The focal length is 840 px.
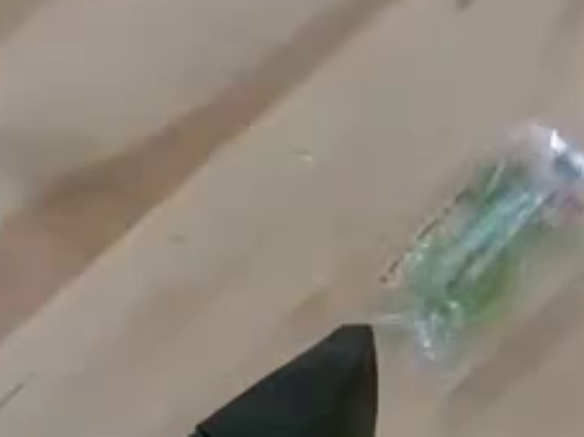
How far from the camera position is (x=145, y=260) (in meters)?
0.23

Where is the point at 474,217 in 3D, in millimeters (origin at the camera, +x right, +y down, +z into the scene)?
(50, 0, 222)

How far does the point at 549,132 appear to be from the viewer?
0.725 feet

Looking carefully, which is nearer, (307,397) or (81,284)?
(307,397)

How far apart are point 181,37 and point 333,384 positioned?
16.2 cm

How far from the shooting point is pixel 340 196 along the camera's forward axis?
22.5 cm

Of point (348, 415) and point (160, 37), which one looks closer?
point (348, 415)

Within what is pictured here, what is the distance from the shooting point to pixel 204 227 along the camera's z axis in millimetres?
228

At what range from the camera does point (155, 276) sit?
0.748 ft

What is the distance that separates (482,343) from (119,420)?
9.6 cm

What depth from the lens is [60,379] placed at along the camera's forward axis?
22.9 cm

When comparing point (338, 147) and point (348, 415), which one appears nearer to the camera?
point (348, 415)

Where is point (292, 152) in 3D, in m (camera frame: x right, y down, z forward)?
(0.001, -0.017, 0.226)

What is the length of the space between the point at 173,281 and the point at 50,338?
0.03 meters

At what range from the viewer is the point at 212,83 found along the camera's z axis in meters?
0.23

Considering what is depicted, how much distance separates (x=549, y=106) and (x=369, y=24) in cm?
5.4

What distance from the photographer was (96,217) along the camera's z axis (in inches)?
9.05

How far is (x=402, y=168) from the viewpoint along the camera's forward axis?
0.735ft

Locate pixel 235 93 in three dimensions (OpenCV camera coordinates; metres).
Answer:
(-0.014, -0.033, 0.228)

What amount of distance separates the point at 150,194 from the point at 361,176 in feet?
0.18

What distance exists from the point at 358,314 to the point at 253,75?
6.9 centimetres
